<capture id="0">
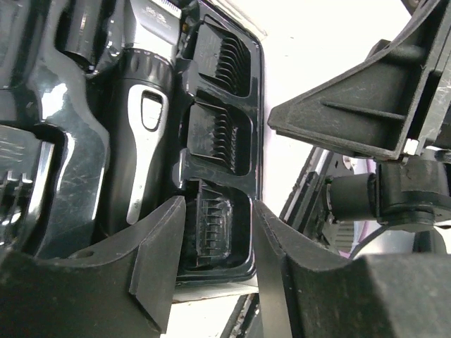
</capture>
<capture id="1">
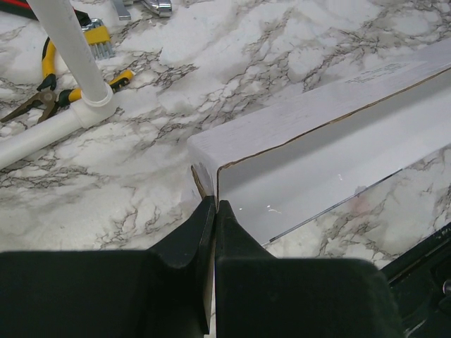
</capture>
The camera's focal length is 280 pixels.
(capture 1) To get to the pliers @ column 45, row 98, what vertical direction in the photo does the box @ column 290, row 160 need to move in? Up
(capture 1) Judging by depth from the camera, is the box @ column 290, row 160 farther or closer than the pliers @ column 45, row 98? Closer
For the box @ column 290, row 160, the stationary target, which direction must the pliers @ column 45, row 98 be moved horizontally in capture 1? Right
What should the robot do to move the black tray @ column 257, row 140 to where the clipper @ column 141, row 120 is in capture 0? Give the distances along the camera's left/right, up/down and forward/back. Left by 7.0 cm; up by 0.5 cm; back by 6.2 cm
